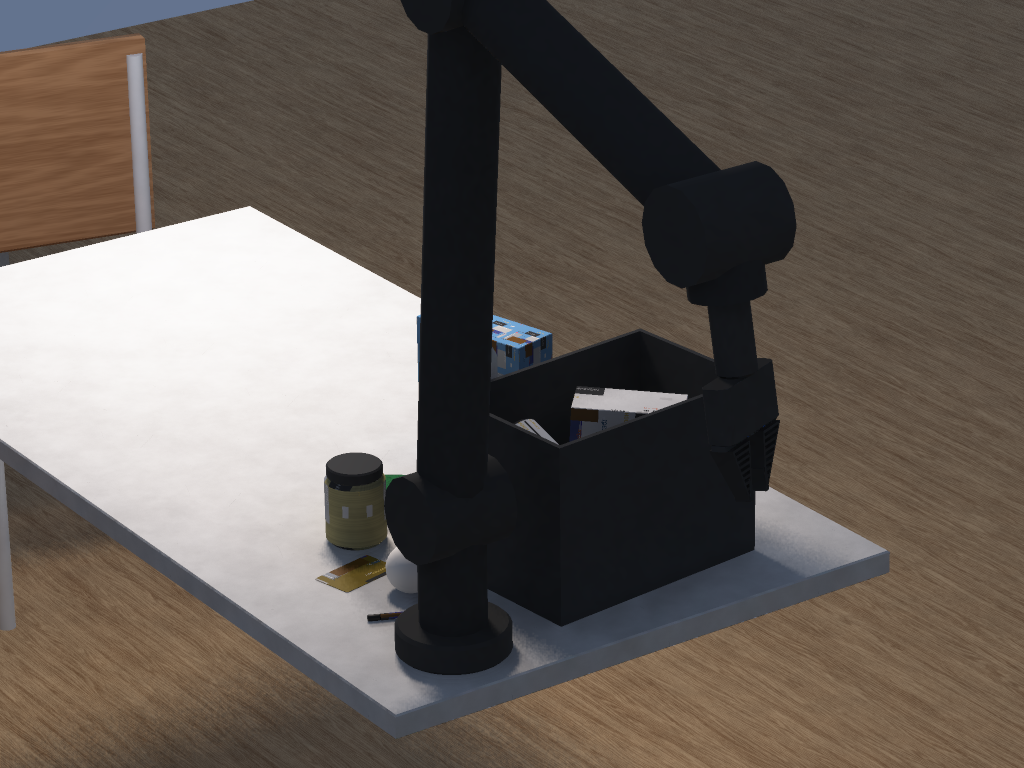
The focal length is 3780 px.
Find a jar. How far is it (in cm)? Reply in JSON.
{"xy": [355, 501], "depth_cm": 441.4}
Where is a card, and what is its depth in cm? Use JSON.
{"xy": [355, 574], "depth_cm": 438.4}
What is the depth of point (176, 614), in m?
6.235
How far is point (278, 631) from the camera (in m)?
4.254
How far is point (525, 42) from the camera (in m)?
3.743
